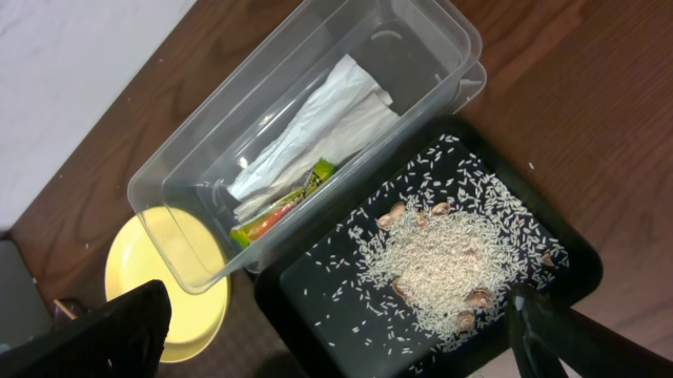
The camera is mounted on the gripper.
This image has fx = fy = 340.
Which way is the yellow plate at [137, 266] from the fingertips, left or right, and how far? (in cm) Left 26.0 cm.
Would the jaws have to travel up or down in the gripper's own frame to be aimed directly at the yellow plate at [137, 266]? Down.
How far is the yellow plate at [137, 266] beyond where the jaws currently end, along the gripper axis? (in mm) 289 mm.
